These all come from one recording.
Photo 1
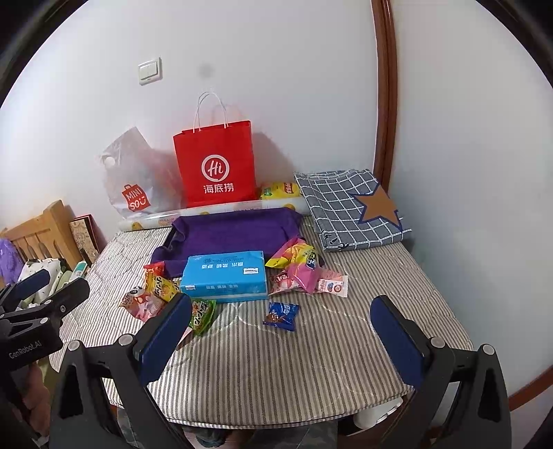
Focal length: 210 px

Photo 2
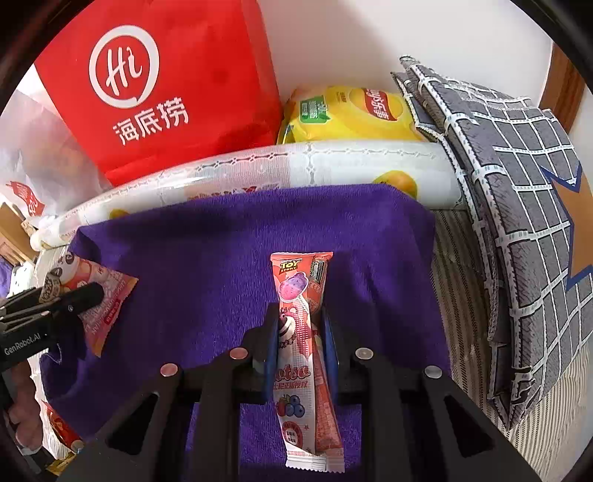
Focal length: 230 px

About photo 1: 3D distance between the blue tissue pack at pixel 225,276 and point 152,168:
44.0 cm
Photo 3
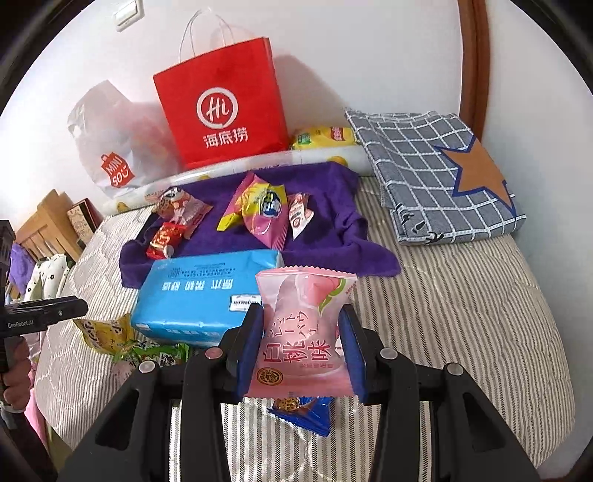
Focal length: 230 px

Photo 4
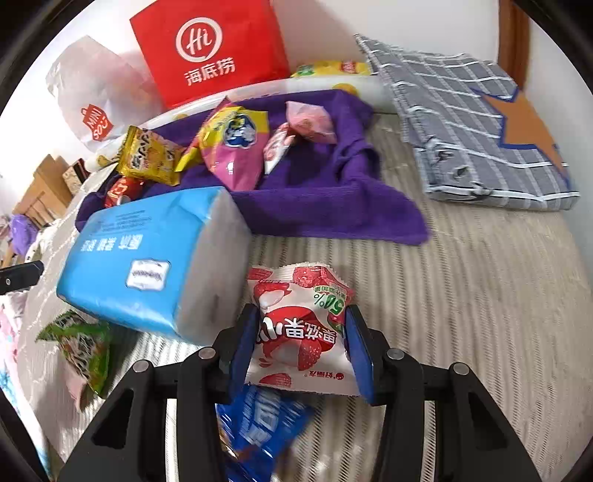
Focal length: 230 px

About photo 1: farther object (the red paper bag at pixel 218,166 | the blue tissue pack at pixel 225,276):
the red paper bag
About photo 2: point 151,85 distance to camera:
11.6 cm
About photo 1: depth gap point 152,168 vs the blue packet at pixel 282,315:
20.8 cm
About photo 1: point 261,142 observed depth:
66.1 cm
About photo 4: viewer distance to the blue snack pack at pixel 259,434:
8.1 cm
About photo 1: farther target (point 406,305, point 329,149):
point 329,149
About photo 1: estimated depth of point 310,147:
68.9 cm
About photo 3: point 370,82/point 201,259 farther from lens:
point 370,82
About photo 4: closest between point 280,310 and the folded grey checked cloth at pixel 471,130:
point 280,310
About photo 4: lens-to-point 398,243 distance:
14.8 cm
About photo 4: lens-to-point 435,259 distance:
13.7 cm
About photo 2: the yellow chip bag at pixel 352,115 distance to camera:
18.8 cm
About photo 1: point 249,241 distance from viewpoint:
53.1 cm
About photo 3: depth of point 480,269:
23.0 cm
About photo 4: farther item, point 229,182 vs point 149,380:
point 229,182
